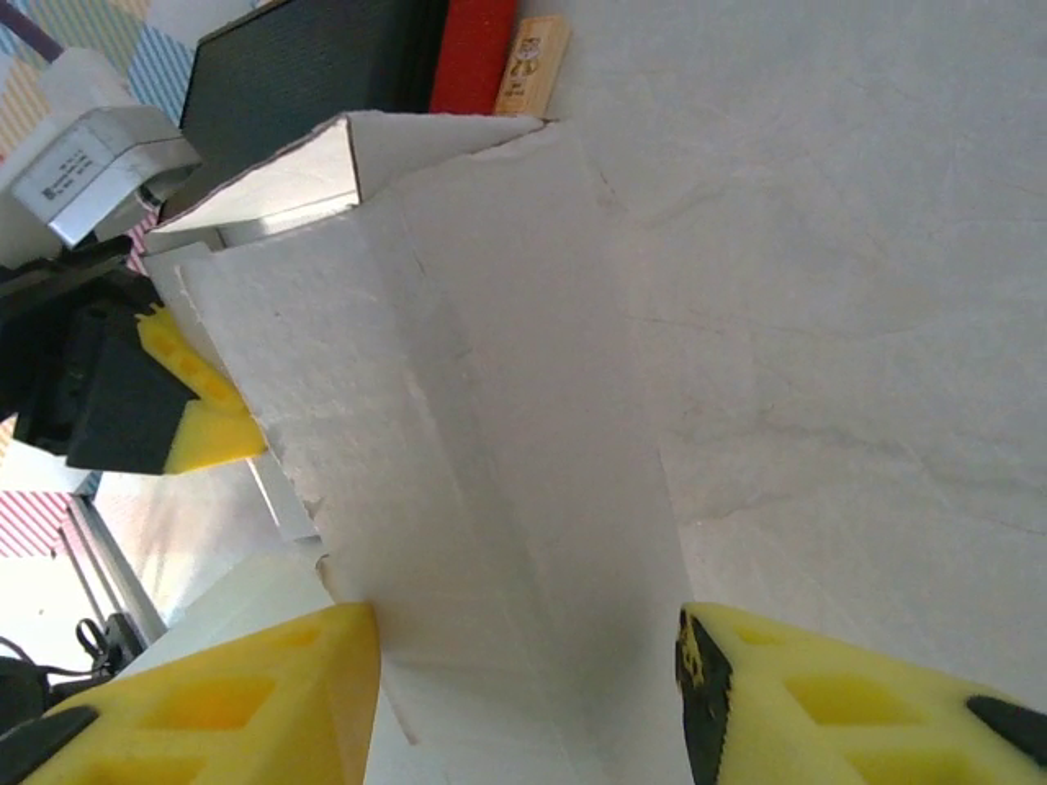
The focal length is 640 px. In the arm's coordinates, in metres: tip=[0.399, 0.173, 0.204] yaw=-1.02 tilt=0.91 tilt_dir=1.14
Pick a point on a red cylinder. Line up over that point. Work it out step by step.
Red cylinder: pixel (473, 33)
Going straight down, the gripper lands at: (526, 637)
Error right in the picture ≈ -0.143 m
Error up in the picture ≈ 0.308 m
Picture right, in the arm's axes = (cos(yaw), sin(yaw)) = (cos(-1.02), sin(-1.02)) = (0.523, -0.852)
Picture up, in the arm's axes = (-sin(yaw), cos(yaw)) = (0.852, 0.523)
Move = error right × picture right + error up × picture up = -0.143 × (0.523, -0.852) + 0.308 × (0.852, 0.523) = (0.188, 0.283) m
Goal = tip + move = (0.399, 0.173) + (0.188, 0.283) = (0.587, 0.456) m
Length of the move = √(0.188² + 0.283²) = 0.340 m
Lined up before the move (within 0.02 m)? 0.340 ≥ 0.02, so no
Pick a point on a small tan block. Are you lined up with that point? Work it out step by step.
Small tan block: pixel (535, 44)
Going straight down, the gripper lands at: (526, 637)
Error right in the picture ≈ -0.112 m
Error up in the picture ≈ 0.297 m
Picture right, in the arm's axes = (cos(yaw), sin(yaw)) = (cos(-1.02), sin(-1.02)) = (0.523, -0.852)
Picture up, in the arm's axes = (-sin(yaw), cos(yaw)) = (0.852, 0.523)
Move = error right × picture right + error up × picture up = -0.112 × (0.523, -0.852) + 0.297 × (0.852, 0.523) = (0.194, 0.251) m
Goal = tip + move = (0.399, 0.173) + (0.194, 0.251) = (0.593, 0.424) m
Length of the move = √(0.194² + 0.251²) = 0.317 m
Lined up (within 0.02 m)? 0.317 ≥ 0.02, so no
